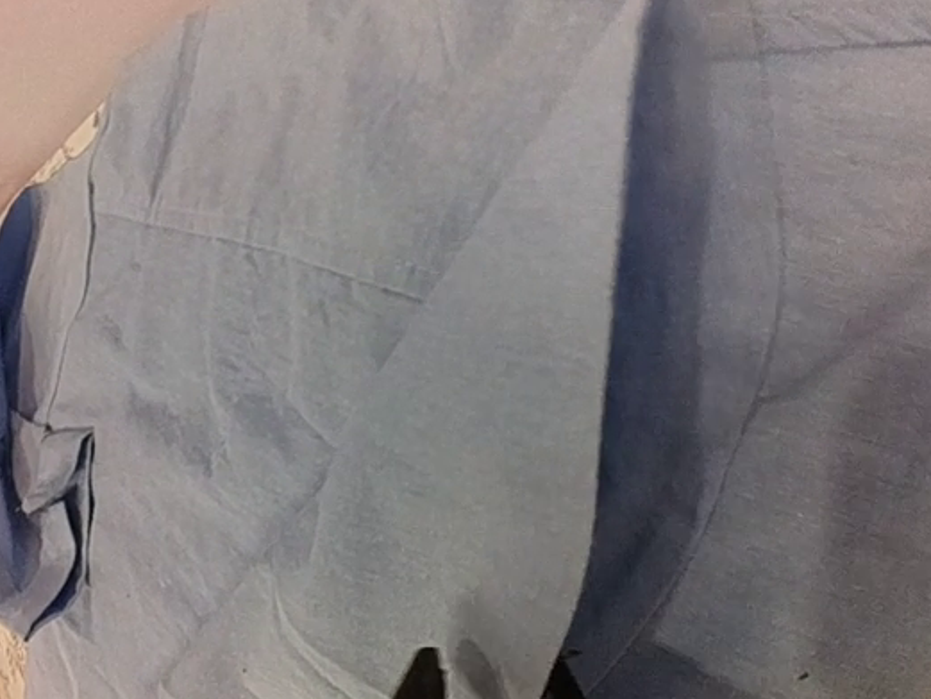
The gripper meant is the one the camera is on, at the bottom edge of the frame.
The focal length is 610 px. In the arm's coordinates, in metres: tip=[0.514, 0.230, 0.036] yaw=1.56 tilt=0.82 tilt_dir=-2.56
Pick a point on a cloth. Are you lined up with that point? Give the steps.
Cloth: pixel (501, 290)
Going straight down, the gripper lands at: (526, 650)
Gap right in the image ~ -0.002 m
Gap up in the image ~ 0.070 m
Image right, in the arm's axes = (cos(yaw), sin(yaw)) = (cos(1.56), sin(1.56)) = (0.011, 1.000)
Image up, in the arm's axes = (-sin(yaw), cos(yaw)) = (-1.000, 0.011)
Move = gap right * image right + gap up * image up = -0.002 * (0.011, 1.000) + 0.070 * (-1.000, 0.011) = (-0.070, -0.001) m
New position = tip + move = (0.514, 0.230) + (-0.070, -0.001) = (0.444, 0.229) m
Distance to move = sqrt((-0.070)**2 + (-0.001)**2) = 0.070 m
Lined up (within 0.02 m)? 0.070 >= 0.02, so no
